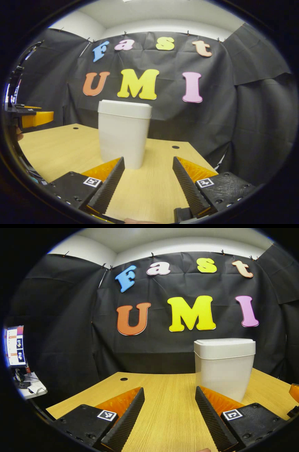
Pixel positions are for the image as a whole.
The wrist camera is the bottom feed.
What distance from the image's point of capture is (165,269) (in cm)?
77.2

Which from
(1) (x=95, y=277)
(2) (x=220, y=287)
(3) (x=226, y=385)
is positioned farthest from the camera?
(1) (x=95, y=277)

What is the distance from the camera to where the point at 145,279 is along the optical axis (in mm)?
814

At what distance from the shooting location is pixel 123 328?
2.678 ft

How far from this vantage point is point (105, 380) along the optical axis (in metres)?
0.611

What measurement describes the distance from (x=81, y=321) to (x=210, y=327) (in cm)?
99.0

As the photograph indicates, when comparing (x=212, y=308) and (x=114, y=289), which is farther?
(x=114, y=289)

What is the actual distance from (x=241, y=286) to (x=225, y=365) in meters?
0.885

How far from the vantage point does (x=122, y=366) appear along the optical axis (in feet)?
2.643

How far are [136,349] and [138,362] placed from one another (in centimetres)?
10.2

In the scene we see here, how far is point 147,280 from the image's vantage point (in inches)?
31.87

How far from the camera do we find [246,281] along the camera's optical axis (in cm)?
53.4

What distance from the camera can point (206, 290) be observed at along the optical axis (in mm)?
683

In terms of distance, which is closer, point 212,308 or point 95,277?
point 212,308

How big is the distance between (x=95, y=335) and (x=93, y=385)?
489 millimetres

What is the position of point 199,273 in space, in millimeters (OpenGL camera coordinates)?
(382, 654, -697)

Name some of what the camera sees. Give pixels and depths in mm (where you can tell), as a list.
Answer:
- monitor [15,345]
- wooden desk [166,409]: 315 mm
- white garbage bin [224,368]: 224 mm

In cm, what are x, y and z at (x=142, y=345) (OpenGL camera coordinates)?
(-5.3, -4.3, -76.3)
